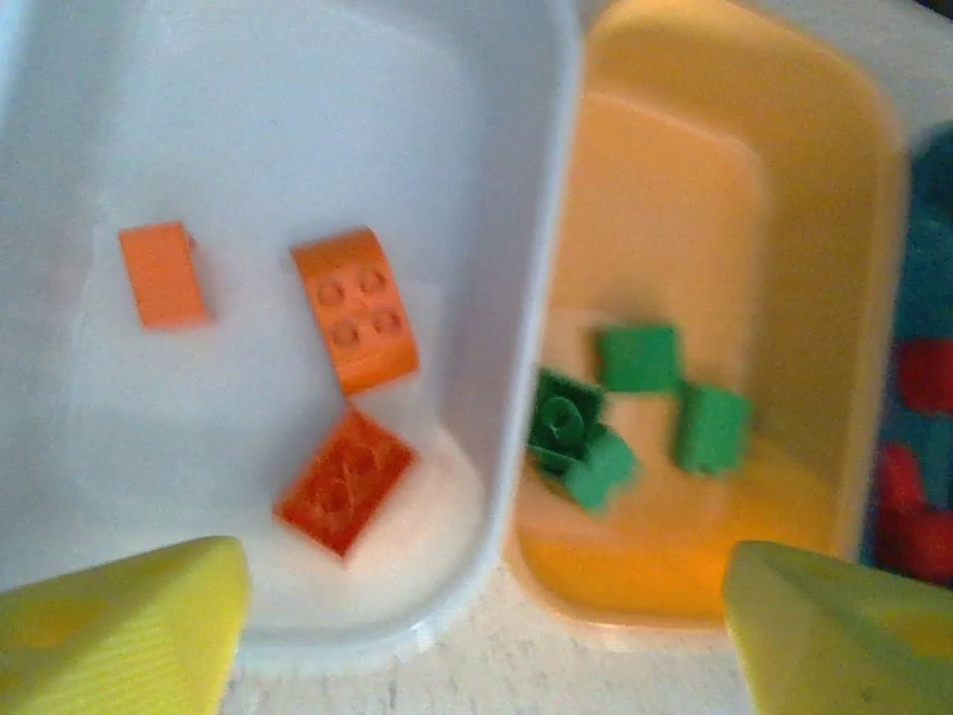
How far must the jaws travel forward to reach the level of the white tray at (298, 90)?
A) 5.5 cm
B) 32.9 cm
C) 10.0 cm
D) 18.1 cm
D)
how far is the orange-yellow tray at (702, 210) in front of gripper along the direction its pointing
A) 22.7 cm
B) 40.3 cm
A)
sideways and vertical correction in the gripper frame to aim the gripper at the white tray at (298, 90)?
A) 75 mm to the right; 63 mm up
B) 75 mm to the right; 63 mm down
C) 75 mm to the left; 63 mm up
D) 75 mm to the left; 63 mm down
C)
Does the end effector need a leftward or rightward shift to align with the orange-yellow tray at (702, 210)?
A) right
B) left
A)
